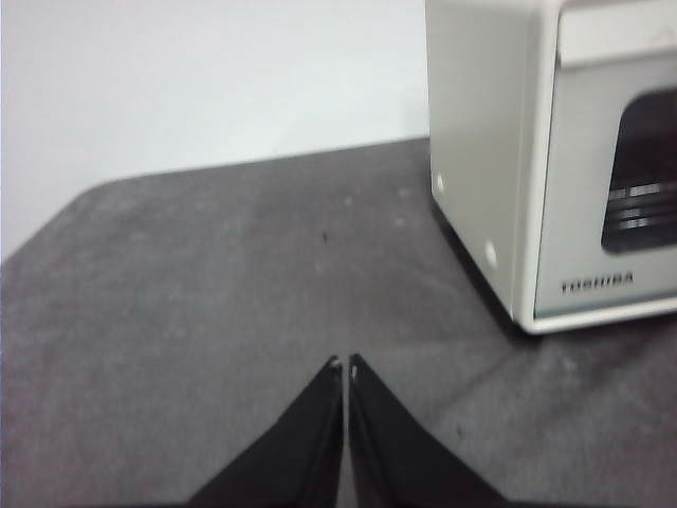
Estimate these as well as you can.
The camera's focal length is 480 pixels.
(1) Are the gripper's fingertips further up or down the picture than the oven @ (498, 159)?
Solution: Down
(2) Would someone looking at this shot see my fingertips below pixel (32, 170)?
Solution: Yes
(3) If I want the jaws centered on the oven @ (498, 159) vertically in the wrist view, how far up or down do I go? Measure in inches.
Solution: Up by 1.1 inches
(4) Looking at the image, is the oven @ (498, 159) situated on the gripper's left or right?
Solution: Right
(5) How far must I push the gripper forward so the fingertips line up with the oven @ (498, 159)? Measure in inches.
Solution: 6.0 inches
